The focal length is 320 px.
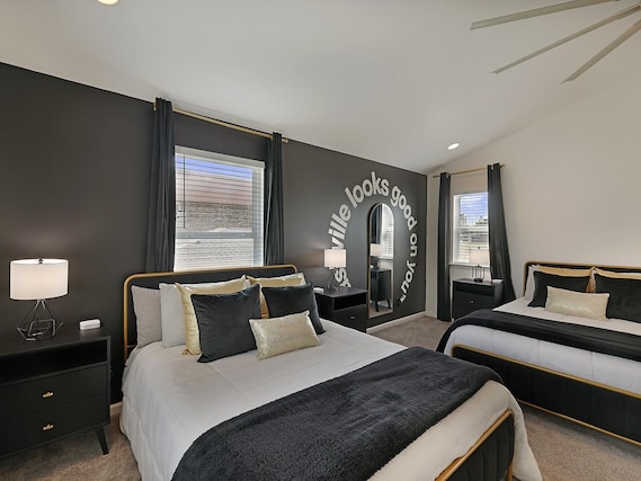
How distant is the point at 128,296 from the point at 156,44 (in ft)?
5.91

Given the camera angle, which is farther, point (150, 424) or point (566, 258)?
point (566, 258)

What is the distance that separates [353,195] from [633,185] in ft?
10.5

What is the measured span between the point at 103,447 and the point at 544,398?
123 inches

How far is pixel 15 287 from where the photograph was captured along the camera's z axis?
1.84 meters

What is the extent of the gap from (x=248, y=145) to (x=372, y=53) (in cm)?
146

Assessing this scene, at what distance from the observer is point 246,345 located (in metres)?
2.11

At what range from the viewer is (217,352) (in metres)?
2.01

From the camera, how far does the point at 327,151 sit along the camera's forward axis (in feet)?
12.9

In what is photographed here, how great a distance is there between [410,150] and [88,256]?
12.5 ft

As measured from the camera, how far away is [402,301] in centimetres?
502

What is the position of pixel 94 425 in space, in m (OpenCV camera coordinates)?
(-1.44, 1.17, 2.03)

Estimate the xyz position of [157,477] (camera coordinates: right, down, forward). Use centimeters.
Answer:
(-76, 111, 149)

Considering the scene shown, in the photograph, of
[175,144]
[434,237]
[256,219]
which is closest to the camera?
[175,144]

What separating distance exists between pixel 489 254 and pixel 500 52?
2779mm

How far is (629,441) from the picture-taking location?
2.08 metres

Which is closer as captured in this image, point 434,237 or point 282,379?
point 282,379

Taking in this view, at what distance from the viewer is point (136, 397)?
1.92m

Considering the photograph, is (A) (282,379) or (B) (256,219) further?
(B) (256,219)

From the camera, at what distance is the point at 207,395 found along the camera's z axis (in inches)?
61.5

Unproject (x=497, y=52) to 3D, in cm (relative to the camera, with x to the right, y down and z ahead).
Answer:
(146, -155, 261)

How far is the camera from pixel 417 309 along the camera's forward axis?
5346 millimetres

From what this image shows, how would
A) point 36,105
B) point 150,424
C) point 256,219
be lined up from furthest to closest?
point 256,219
point 36,105
point 150,424
